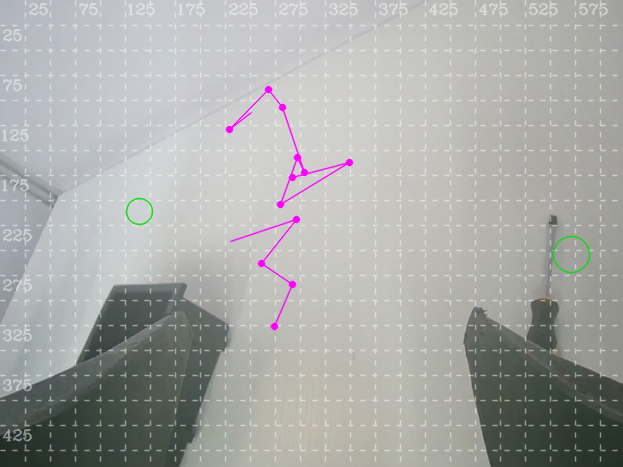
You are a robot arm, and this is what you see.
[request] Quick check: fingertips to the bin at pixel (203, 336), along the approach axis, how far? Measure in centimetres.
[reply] 15.3 cm ahead.
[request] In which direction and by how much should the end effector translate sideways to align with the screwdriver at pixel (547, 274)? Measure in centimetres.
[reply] It's 14.7 cm to the right.
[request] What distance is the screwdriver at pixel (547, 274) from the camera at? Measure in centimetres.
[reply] 32.5 cm or so.
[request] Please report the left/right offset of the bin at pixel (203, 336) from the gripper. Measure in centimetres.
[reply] 11.8 cm to the left.
